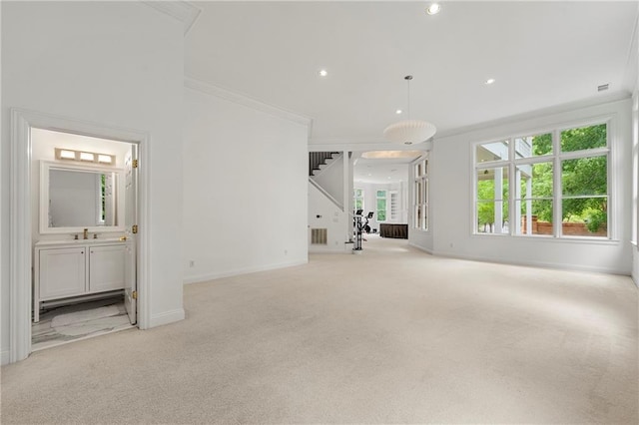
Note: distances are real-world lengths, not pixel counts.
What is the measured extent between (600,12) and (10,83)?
5.94 meters

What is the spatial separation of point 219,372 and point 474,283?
4375mm

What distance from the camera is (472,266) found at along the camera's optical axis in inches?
248

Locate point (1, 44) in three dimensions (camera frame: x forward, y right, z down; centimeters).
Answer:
(215, -250, -132)

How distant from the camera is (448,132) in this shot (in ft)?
25.4

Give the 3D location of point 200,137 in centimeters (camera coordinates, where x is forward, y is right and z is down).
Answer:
(486, -212, -134)

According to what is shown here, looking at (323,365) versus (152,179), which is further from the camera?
(152,179)

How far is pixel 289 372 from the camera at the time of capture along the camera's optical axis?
6.80 ft

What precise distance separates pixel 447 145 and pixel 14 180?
28.1 feet

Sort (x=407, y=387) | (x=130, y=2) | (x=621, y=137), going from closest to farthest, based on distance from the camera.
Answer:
1. (x=407, y=387)
2. (x=130, y=2)
3. (x=621, y=137)

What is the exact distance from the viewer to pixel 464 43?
370cm

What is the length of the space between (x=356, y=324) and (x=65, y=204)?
4.22 metres

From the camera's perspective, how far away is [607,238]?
18.3ft

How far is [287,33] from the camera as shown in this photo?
350cm

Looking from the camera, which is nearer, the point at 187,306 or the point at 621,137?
the point at 187,306

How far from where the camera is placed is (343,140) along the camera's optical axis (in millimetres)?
8703

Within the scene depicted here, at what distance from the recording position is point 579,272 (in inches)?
223

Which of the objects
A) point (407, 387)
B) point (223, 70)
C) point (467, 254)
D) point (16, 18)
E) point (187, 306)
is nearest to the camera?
point (407, 387)

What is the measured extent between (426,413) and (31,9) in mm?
4269

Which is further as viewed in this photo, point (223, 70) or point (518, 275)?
point (518, 275)

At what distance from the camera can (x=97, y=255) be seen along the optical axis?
11.9 ft

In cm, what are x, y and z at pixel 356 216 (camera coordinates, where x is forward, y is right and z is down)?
(909, 124, 15)

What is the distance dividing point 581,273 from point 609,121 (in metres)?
3.16
